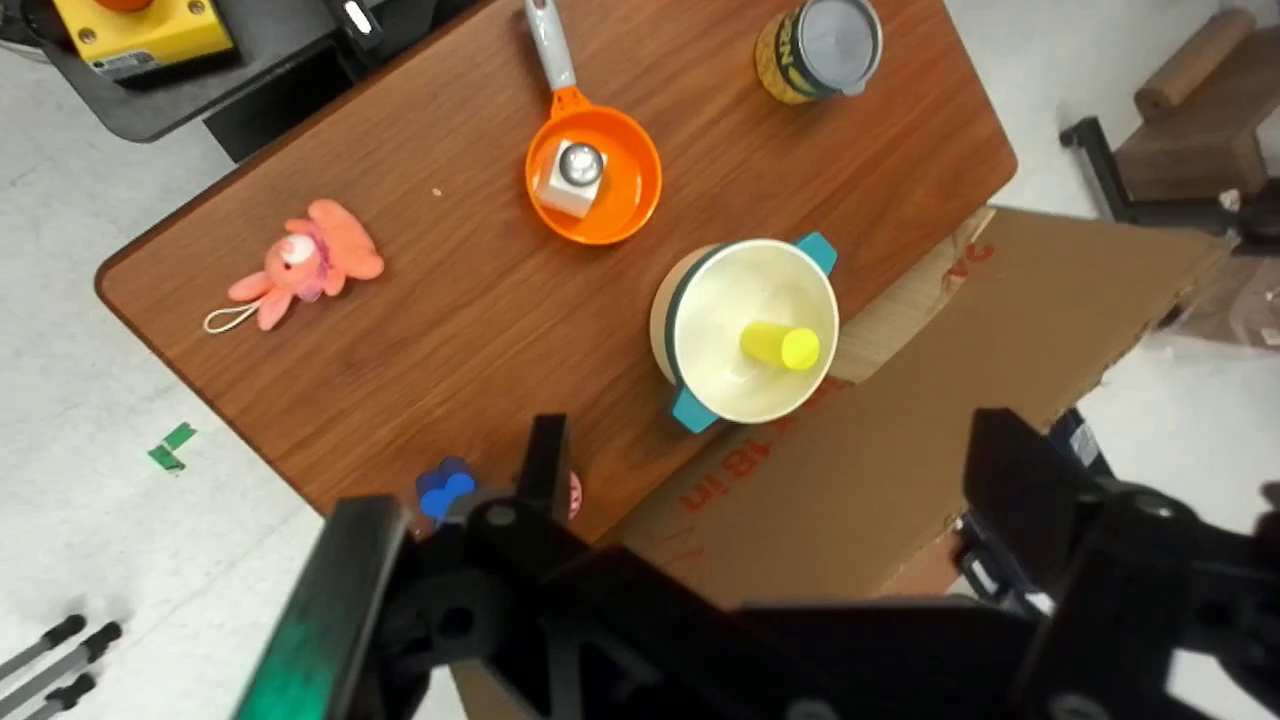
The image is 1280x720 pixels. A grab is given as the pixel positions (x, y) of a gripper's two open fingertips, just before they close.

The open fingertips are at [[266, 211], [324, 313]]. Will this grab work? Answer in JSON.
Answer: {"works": true}

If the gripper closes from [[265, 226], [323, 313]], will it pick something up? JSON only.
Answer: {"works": true}

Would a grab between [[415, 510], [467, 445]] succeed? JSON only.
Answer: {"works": true}

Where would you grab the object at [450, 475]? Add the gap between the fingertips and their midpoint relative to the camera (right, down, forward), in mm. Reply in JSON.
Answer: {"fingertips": [[392, 512], [488, 442]], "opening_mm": 76, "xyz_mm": [-130, 78, 487]}

